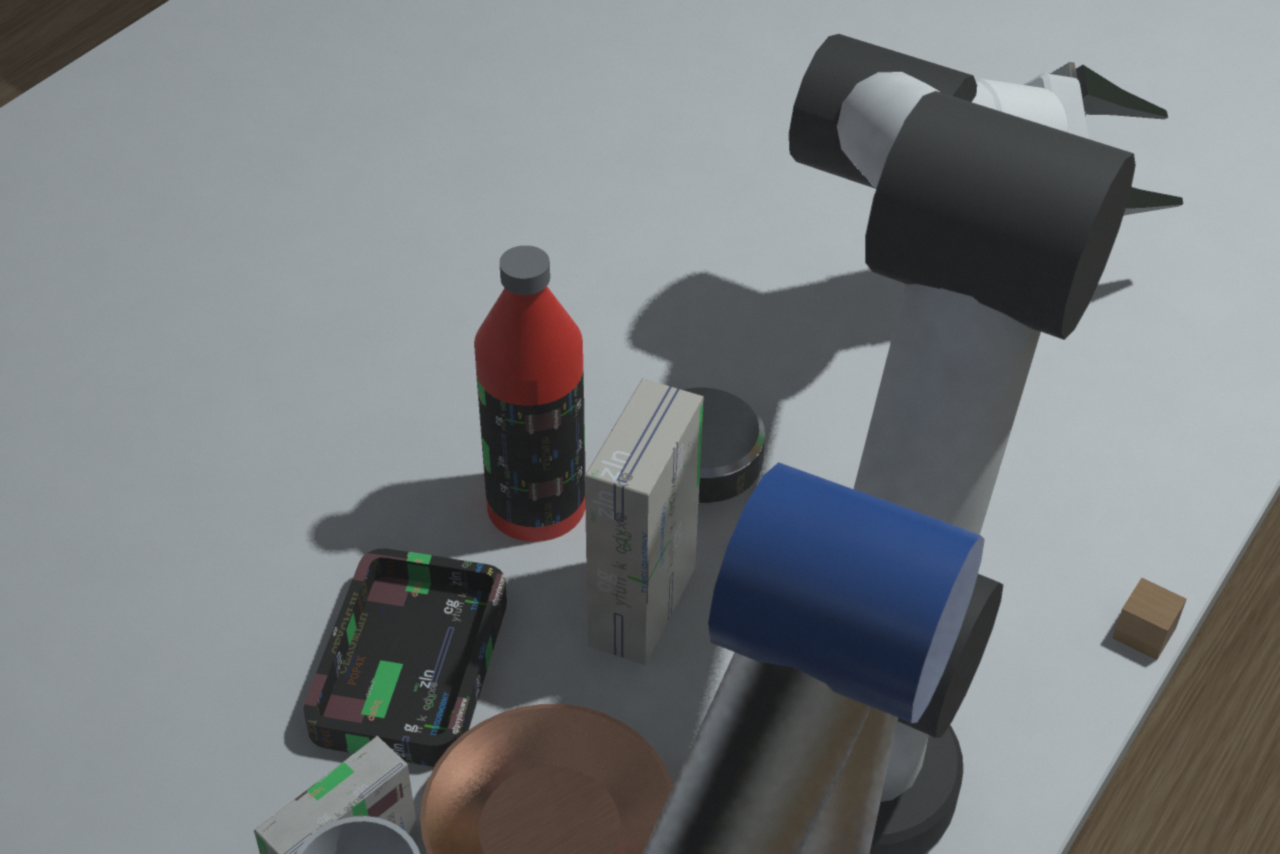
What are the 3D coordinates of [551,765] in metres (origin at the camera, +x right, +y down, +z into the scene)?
(-0.053, 0.202, 1.080)

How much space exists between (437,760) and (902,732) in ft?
0.928

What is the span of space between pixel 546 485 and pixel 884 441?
0.336 meters

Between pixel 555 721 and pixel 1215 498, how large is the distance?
1.601 ft

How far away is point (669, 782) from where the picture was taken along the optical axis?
1052 millimetres

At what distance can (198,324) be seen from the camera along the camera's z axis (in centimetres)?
135.1

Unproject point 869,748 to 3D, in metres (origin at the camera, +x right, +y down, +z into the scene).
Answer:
(0.096, 0.134, 0.756)

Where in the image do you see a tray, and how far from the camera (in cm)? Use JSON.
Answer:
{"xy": [407, 655], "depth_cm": 113.7}

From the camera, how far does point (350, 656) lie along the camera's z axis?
1.136 metres

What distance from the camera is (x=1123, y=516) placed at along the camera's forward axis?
4.026ft

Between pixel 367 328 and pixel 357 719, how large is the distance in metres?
0.354

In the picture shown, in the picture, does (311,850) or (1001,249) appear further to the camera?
(311,850)

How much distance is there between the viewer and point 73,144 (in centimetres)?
150.1

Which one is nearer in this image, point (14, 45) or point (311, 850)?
point (311, 850)

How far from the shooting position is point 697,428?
108.5 centimetres

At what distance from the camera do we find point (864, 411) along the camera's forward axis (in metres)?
1.294

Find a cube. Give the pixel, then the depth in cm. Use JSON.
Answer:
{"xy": [1149, 618], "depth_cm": 112.8}

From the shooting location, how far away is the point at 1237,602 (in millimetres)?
2281

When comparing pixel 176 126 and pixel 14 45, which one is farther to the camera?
pixel 14 45
